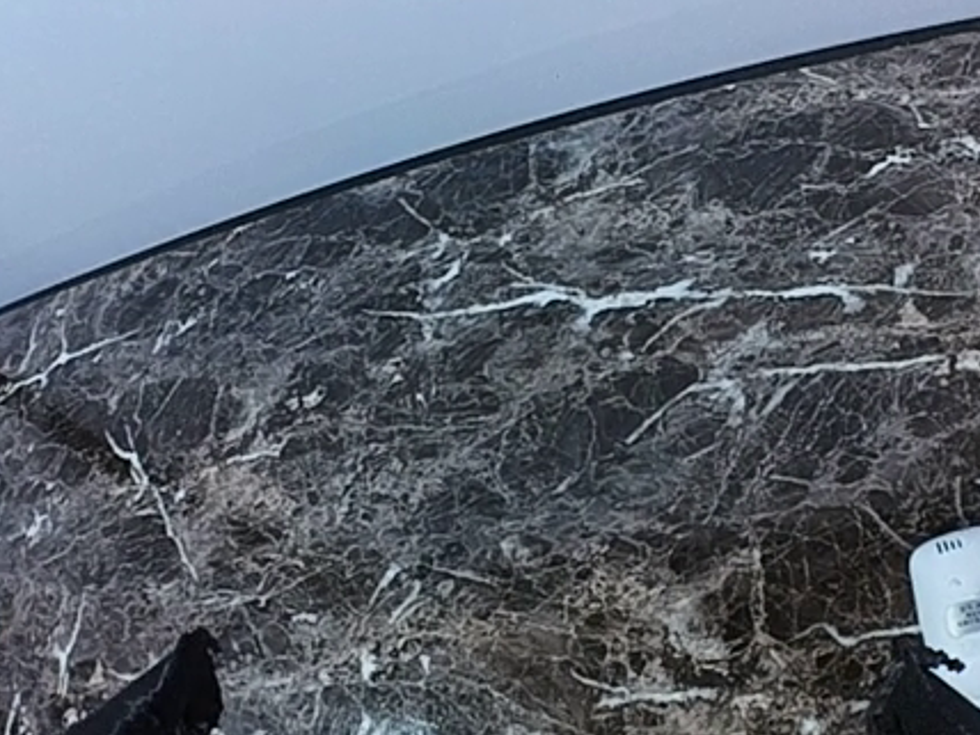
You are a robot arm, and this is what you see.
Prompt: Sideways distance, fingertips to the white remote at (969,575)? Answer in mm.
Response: right by 153 millimetres

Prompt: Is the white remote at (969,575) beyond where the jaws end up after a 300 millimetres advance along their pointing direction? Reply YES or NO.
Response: NO

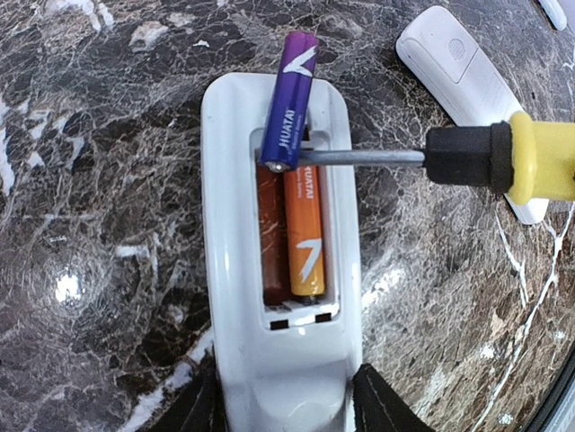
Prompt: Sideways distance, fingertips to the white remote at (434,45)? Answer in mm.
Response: right by 71 millimetres

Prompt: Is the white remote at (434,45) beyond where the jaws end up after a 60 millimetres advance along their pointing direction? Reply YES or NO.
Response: YES

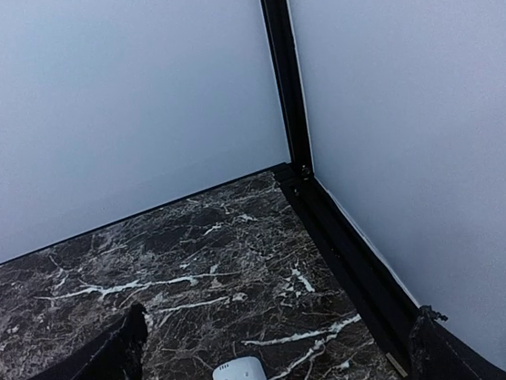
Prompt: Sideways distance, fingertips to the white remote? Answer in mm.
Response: left by 31 millimetres

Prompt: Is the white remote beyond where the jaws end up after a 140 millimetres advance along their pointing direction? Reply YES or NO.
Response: NO

